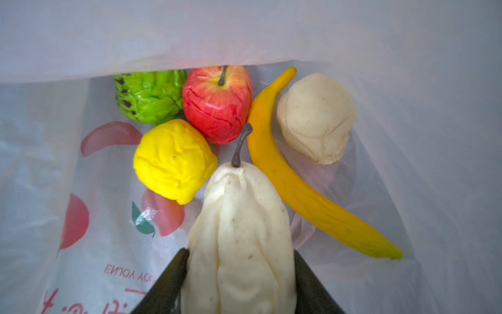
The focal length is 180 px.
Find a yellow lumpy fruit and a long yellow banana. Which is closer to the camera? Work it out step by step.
Yellow lumpy fruit: pixel (175, 158), depth ≈ 14.4 cm
Long yellow banana: pixel (318, 209), depth ≈ 16.4 cm
Depths: 14.4 < 16.4
Closer to the camera: yellow lumpy fruit
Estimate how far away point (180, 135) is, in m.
0.150
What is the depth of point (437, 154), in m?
0.220
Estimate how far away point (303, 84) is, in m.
0.166
